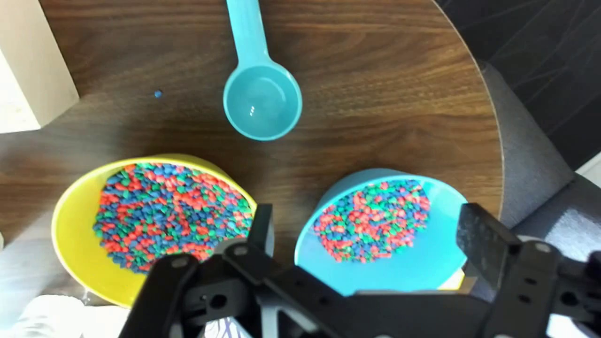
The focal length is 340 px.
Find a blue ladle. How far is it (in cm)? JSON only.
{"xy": [263, 102], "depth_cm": 28.6}
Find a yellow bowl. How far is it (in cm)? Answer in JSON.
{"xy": [74, 229], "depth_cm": 28.5}
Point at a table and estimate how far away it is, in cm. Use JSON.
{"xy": [398, 94], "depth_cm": 31.5}
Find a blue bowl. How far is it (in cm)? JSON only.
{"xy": [418, 265], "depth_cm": 37.9}
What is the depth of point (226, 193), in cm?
31.1
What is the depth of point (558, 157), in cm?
116.3
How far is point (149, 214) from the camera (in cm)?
31.7
